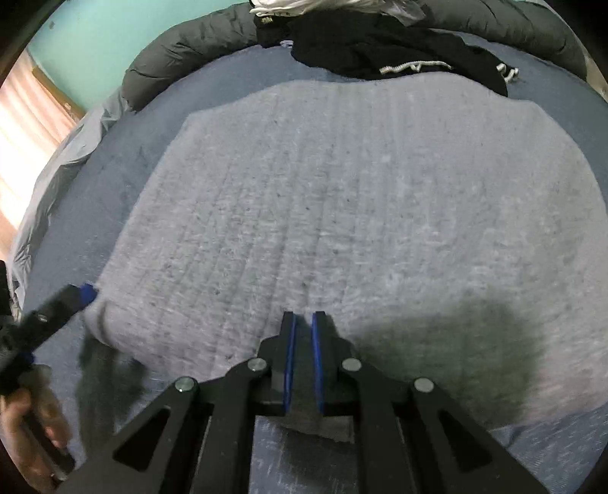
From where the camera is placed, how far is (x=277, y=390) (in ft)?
0.226

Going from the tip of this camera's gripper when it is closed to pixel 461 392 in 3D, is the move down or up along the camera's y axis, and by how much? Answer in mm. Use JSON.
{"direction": "down", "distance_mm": 27}

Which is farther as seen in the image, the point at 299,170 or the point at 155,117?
the point at 155,117

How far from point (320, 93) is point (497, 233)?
7.96 inches

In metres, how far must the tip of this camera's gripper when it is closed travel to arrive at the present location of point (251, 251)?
0.054

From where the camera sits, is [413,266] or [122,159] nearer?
[413,266]

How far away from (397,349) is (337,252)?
0.197 ft

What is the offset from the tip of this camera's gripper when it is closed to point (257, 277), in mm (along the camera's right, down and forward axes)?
(-27, -26, 3)

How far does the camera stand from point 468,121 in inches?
5.10

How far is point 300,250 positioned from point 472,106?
0.662 ft

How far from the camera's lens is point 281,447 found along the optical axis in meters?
0.093

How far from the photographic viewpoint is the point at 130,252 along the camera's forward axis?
17.4cm

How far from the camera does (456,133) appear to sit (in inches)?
5.06

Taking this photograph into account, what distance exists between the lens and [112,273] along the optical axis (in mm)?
168

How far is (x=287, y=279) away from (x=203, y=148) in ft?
0.583

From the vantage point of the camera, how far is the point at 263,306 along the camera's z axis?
0.125 m

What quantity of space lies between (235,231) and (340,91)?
6.89 inches

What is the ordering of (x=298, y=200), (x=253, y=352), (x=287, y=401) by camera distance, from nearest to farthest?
(x=287, y=401) → (x=253, y=352) → (x=298, y=200)

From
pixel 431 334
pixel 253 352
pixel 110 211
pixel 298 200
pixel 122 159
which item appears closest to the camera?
pixel 431 334

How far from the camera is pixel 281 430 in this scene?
98 mm

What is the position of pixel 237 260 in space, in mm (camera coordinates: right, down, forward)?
(-41, 1, 140)

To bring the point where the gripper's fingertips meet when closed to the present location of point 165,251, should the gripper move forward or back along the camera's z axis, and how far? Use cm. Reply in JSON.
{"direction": "forward", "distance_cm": 3.3}

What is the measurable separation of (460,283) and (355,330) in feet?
0.193

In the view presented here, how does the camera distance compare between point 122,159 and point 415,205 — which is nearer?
point 415,205

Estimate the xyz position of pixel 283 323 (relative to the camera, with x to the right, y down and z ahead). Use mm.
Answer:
(-9, 30, 106)

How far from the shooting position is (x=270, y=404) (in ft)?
0.210

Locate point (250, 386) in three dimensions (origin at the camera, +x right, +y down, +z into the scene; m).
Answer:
(-0.018, 0.042, 0.067)
